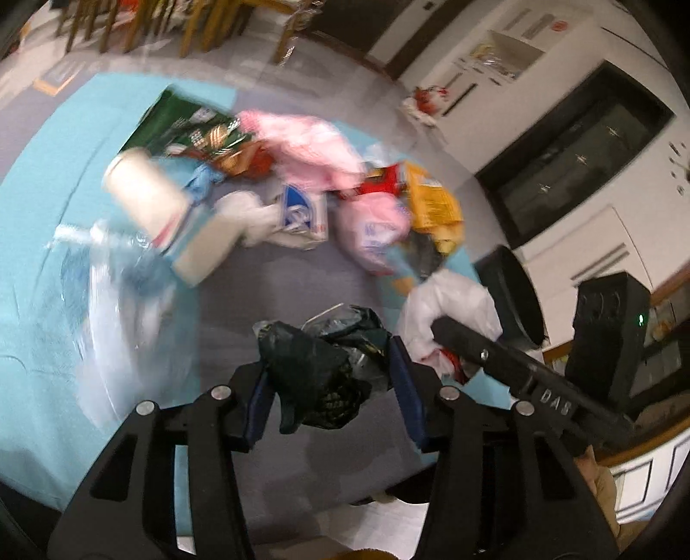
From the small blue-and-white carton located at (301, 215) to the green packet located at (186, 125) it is 11.7 centimetres.
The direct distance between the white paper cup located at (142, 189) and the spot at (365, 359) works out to 14.0 centimetres.
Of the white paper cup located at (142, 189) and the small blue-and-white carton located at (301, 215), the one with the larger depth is the small blue-and-white carton.
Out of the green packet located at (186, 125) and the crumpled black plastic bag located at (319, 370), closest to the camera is the crumpled black plastic bag.
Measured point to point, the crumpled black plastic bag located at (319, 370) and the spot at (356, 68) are 318.3 centimetres apart.
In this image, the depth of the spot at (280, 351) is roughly 9.3 centimetres.
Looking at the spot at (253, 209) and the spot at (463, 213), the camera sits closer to the spot at (253, 209).
